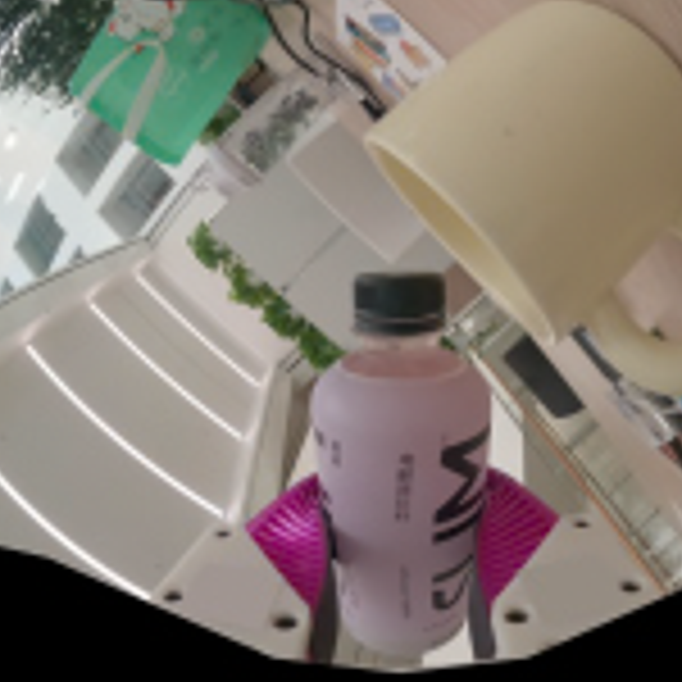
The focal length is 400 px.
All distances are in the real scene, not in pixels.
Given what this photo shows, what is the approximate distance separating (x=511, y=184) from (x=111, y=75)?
0.585m

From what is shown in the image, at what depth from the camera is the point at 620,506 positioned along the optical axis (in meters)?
2.412

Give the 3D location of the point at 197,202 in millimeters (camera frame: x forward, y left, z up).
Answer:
(5821, 2369, 2148)

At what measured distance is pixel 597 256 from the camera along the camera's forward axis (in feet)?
0.263

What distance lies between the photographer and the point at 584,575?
6.7 cm

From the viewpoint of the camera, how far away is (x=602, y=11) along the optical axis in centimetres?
6.1

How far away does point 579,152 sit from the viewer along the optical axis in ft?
0.231

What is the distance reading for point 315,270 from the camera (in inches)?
115.94

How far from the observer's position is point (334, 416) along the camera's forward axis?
102mm

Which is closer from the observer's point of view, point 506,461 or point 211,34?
point 211,34

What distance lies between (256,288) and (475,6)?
3.132 meters

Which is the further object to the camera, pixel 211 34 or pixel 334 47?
pixel 211 34

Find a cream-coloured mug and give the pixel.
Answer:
(552, 161)

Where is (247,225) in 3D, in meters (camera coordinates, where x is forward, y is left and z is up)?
(2.782, 0.704, 0.831)

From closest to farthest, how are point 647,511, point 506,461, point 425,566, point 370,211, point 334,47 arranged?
point 425,566
point 334,47
point 370,211
point 647,511
point 506,461

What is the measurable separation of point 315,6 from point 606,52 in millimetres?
309

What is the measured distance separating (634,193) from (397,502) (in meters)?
0.101

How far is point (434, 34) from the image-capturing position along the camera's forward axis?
0.171 meters

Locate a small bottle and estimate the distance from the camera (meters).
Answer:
(406,466), 0.096 meters
